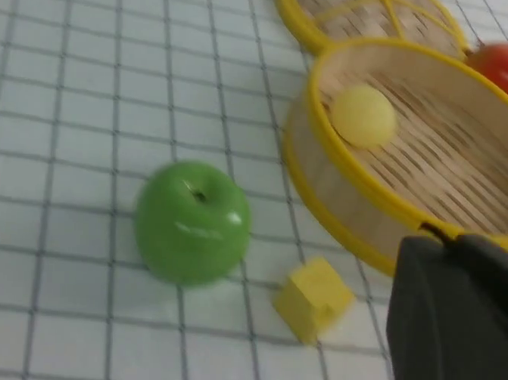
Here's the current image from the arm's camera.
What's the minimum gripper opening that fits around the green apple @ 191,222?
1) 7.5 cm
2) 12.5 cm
1

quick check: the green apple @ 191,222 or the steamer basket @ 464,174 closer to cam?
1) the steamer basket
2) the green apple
2

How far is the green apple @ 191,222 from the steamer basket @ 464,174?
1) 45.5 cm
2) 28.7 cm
2

